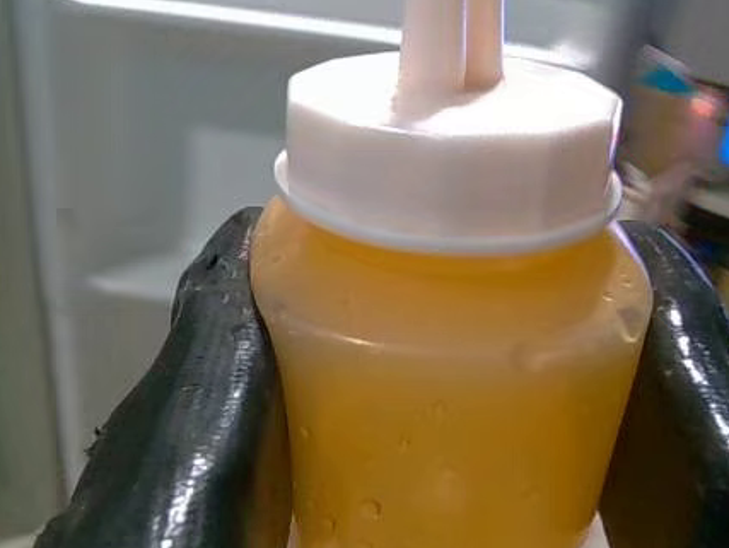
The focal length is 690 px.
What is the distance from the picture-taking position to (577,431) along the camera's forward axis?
67 millimetres

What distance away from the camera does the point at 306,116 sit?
0.063m

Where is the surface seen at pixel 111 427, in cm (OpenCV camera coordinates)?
(-2.2, 1.3, 6.0)

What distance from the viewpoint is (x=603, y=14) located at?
0.388 meters

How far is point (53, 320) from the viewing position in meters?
0.502

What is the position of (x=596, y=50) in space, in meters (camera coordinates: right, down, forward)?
(0.135, -0.130, 0.388)

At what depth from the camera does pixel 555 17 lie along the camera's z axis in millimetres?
400

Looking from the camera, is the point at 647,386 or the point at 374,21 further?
the point at 374,21

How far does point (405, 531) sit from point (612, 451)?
2.3cm

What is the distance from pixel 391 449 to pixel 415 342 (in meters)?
0.013

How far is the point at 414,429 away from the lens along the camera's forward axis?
0.065m

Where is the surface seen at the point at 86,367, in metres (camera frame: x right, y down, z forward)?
(-0.208, 0.070, 0.525)

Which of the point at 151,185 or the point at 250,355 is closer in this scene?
the point at 250,355

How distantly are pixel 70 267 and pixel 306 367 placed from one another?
1.514 feet

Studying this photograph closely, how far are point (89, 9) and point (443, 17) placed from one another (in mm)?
410

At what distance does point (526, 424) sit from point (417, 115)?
0.030 meters

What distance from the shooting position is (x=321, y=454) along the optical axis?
0.231 feet

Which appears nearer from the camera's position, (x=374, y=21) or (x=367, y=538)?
(x=367, y=538)

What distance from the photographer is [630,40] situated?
0.378 m

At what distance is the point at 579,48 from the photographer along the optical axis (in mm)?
395

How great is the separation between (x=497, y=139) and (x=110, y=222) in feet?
1.574
